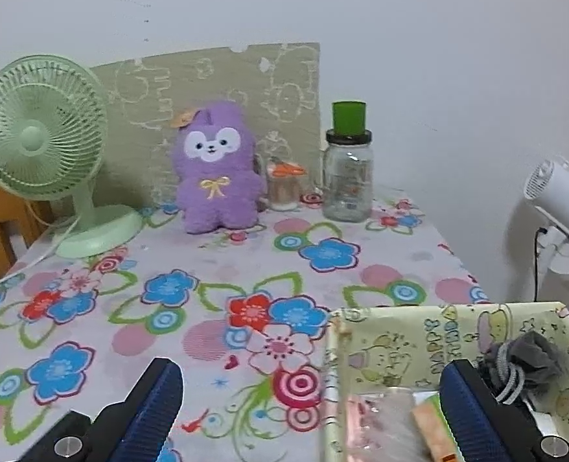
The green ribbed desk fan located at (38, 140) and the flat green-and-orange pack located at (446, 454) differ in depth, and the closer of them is the flat green-and-orange pack.
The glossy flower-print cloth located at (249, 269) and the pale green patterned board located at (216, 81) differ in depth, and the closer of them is the glossy flower-print cloth.
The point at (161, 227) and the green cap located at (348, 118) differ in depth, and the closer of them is the green cap located at (348, 118).
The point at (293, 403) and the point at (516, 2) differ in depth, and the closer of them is the point at (293, 403).
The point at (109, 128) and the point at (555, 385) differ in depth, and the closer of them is the point at (555, 385).
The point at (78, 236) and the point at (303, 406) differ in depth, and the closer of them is the point at (303, 406).
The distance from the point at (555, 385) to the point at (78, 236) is 67.6 centimetres.
